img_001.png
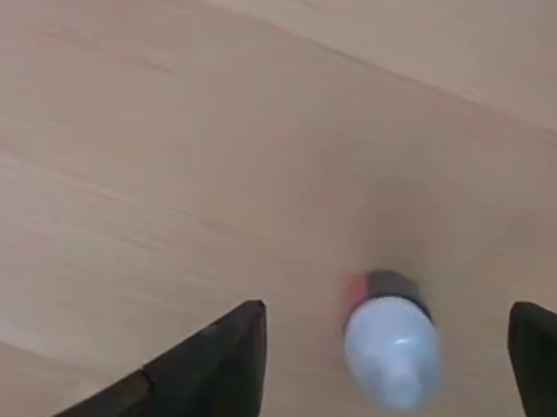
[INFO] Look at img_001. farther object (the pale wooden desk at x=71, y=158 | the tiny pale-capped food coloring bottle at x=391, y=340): The pale wooden desk
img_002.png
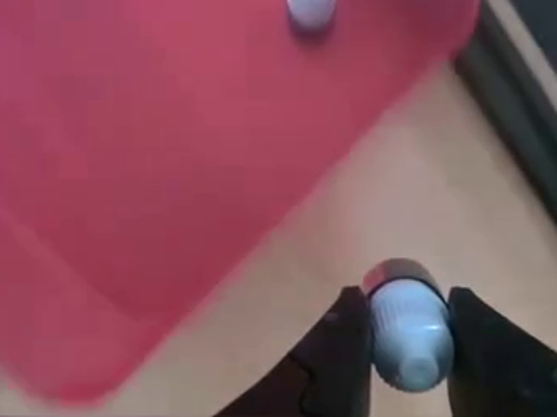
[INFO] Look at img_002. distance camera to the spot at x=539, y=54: 215 mm
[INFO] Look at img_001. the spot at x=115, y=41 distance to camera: 129 mm
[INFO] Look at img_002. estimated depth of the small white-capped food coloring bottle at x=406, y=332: 89 mm
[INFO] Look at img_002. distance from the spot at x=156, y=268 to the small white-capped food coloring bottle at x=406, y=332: 162 mm
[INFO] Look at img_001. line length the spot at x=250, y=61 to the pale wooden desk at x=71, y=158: 48 mm
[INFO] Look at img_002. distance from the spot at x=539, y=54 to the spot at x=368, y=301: 169 mm
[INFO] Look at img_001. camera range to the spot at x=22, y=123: 134 mm
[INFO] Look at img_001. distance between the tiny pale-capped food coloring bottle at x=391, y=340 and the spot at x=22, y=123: 98 mm
